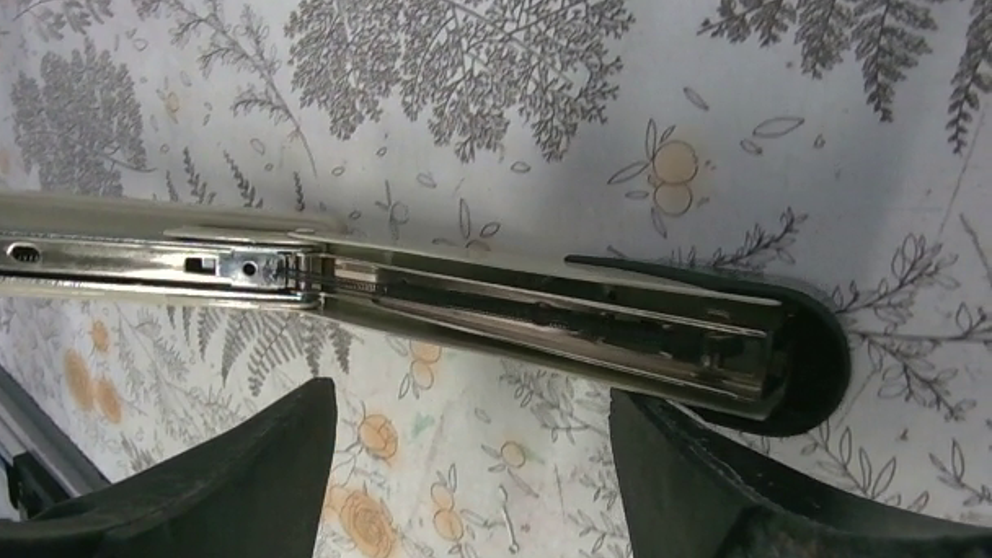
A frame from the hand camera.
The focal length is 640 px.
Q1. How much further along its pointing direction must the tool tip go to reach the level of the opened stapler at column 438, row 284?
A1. 0.8 in.

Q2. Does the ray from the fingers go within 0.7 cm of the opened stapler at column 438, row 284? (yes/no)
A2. No.

